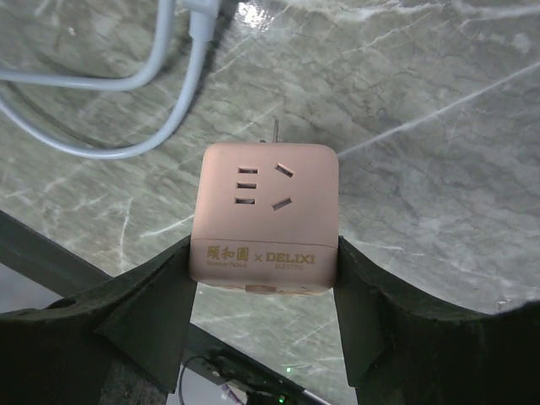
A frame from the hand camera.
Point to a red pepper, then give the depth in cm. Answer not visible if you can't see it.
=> not visible
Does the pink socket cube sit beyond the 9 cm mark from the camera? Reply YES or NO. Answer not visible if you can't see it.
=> YES
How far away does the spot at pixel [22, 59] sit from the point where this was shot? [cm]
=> 21.6
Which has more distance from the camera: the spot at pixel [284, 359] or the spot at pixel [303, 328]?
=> spot at pixel [284, 359]
